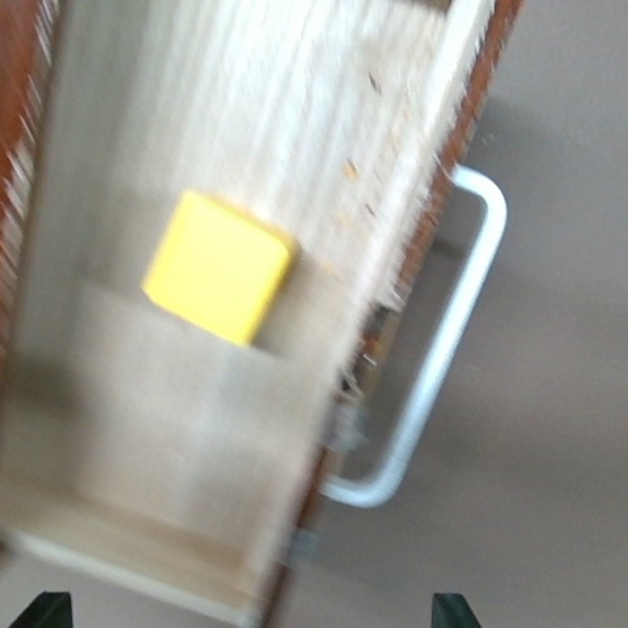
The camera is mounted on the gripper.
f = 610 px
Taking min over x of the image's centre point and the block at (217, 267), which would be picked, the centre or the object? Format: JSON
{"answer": "the object"}

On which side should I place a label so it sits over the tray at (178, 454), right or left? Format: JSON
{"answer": "left"}

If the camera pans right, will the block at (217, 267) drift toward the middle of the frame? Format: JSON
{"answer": "no"}

